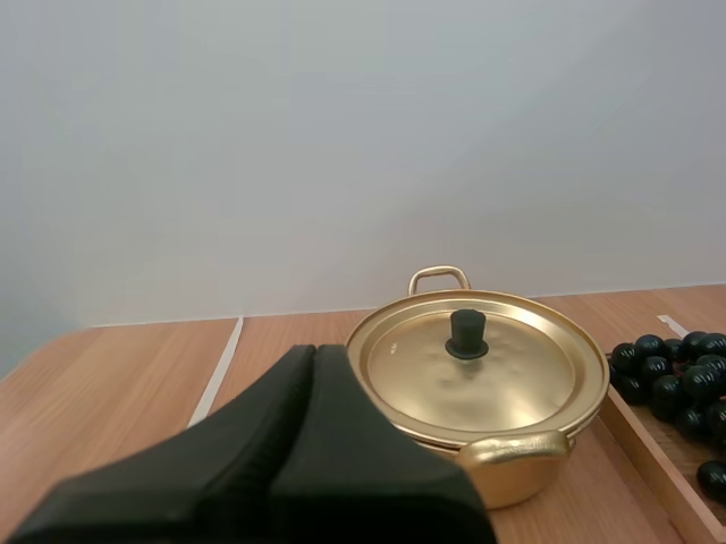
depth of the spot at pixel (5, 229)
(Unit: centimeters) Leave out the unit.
46.8
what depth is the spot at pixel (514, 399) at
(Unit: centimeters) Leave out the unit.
25.6
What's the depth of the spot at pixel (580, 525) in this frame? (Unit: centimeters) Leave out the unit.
25.7
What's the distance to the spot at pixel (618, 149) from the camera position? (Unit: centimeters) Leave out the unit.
44.6
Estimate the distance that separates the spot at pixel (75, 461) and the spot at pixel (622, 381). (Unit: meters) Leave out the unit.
0.418
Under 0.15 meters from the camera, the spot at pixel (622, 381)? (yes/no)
no
